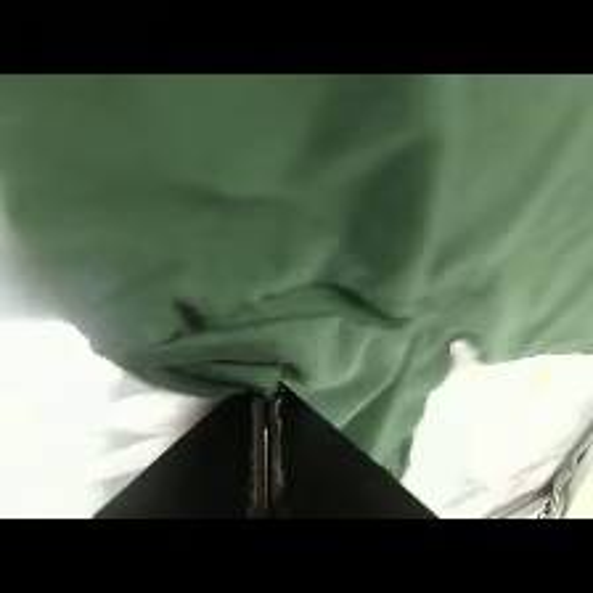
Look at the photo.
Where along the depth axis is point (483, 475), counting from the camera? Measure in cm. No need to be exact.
Around 51 centimetres.
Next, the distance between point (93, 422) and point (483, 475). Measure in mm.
Around 410 millimetres.
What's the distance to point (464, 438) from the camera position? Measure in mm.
Around 419 millimetres.
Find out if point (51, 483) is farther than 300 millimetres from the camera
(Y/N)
N.
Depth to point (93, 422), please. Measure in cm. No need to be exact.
Around 17 centimetres.
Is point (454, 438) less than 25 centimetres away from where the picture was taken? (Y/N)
N.
